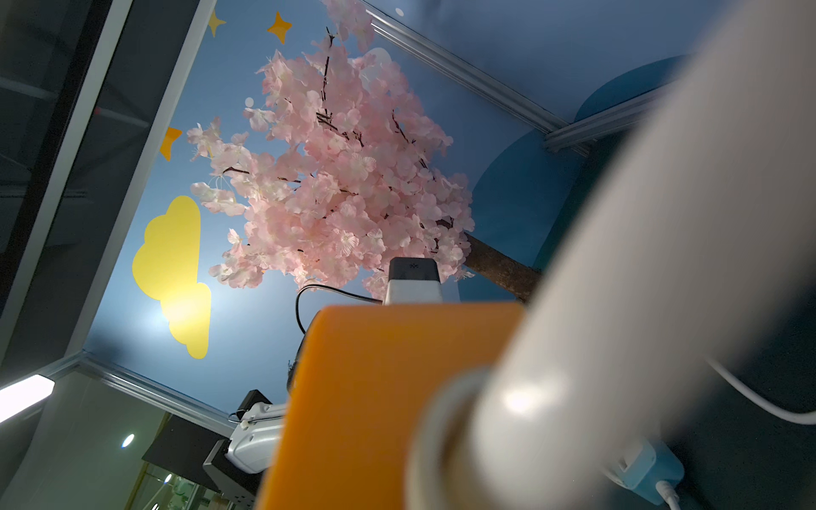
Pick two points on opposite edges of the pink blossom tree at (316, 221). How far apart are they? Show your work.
Real span ~ 44.2 cm
Edges: (224, 283), (446, 135)
Apparent span = sqrt((446 - 224)**2 + (283 - 135)**2) = 267 px
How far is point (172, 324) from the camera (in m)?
0.735
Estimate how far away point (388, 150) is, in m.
0.461
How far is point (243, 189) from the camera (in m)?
0.412
